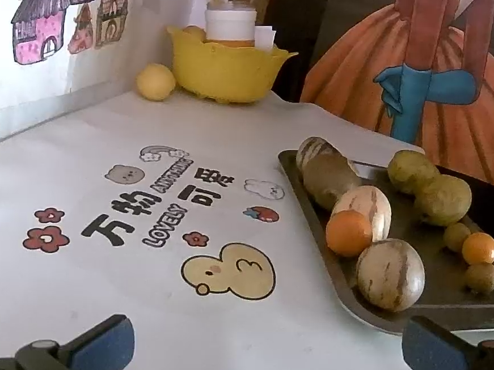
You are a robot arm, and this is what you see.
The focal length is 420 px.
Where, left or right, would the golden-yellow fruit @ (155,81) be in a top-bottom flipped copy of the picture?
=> left
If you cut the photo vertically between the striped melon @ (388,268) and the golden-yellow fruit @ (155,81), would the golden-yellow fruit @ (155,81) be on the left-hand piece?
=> yes
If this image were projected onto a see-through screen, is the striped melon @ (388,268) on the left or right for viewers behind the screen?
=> left
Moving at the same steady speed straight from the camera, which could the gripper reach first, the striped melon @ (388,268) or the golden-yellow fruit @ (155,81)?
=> the striped melon
